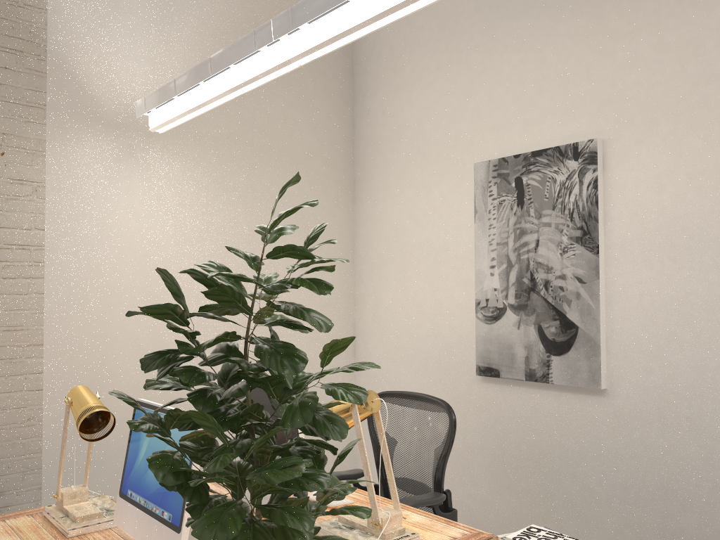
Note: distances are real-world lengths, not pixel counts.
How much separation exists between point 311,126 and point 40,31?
1.65 meters

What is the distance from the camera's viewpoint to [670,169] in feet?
8.98

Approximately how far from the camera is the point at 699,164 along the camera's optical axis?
265cm

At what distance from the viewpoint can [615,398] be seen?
2.91m

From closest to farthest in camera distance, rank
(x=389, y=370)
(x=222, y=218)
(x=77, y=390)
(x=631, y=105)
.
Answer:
(x=77, y=390) < (x=631, y=105) < (x=222, y=218) < (x=389, y=370)

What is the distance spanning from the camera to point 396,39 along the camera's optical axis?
404 cm

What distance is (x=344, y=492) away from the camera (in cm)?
114

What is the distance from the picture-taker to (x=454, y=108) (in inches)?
144

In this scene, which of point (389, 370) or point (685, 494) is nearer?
point (685, 494)

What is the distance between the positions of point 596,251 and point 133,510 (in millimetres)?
2243

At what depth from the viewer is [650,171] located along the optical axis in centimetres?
280

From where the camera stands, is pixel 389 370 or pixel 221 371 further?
pixel 389 370

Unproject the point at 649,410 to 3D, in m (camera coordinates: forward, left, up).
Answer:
(2.79, -1.29, -0.58)

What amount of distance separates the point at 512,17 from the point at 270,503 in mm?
3034

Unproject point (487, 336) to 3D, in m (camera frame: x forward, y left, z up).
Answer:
(3.40, -0.70, -0.31)

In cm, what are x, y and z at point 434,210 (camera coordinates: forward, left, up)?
(377, -45, 42)

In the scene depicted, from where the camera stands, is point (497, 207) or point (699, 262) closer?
point (699, 262)

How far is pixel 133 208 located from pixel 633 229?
250 cm

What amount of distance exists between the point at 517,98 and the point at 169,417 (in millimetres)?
2801

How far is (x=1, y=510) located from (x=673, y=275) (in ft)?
10.5

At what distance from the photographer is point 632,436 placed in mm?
2843

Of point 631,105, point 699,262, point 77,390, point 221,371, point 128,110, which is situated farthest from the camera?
point 128,110

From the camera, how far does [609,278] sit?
2937 millimetres
